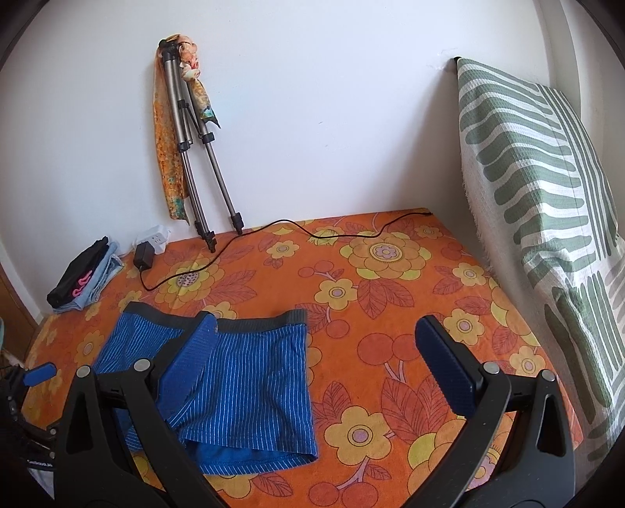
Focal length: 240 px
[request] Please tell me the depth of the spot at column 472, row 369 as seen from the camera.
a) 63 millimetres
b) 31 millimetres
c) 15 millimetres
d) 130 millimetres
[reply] a) 63 millimetres
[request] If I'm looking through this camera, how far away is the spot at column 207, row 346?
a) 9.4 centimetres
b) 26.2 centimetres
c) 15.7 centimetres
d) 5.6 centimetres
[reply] a) 9.4 centimetres
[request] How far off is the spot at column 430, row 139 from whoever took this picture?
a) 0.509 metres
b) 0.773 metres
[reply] a) 0.509 metres
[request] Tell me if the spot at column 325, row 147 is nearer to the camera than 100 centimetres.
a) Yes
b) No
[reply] a) Yes
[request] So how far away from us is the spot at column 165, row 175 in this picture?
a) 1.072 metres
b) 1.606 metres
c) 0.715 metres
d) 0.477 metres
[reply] d) 0.477 metres
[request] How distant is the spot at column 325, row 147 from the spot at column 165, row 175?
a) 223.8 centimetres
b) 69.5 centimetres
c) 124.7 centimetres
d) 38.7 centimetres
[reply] d) 38.7 centimetres
